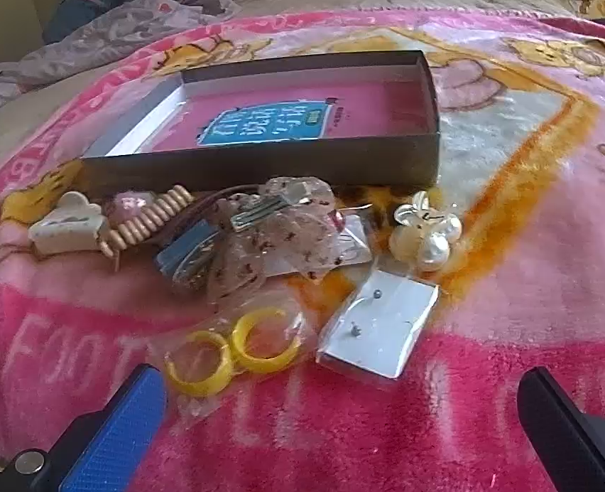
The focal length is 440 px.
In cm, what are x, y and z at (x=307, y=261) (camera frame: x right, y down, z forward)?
(0.2, 0.9, 23.6)

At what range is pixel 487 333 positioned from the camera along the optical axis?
21.2 cm

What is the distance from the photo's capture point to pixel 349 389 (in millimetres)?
206

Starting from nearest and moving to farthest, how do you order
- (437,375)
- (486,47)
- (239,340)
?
(437,375) → (239,340) → (486,47)

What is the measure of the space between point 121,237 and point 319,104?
24.8 centimetres

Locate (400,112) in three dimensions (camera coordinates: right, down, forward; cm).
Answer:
(9.3, -12.9, 40.0)

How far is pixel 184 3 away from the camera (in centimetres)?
121.3

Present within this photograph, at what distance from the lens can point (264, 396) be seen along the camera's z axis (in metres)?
0.211

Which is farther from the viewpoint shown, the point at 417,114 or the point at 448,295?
the point at 417,114

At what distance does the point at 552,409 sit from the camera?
0.082 m

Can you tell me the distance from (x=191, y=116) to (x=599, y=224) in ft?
1.385

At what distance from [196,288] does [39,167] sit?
362 mm

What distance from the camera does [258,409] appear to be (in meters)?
0.207

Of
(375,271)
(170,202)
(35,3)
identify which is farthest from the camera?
(35,3)

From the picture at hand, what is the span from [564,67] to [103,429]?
0.640 metres

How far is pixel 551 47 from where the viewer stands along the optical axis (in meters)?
0.565

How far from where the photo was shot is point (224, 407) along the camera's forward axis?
0.211 meters

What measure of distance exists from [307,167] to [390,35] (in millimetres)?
459

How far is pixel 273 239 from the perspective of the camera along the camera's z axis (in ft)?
0.786

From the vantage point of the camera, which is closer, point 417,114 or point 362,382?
point 362,382

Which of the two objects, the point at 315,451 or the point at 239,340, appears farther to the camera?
the point at 239,340

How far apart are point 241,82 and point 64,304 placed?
34.4 centimetres

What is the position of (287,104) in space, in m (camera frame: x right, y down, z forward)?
(-0.017, -0.149, 0.444)
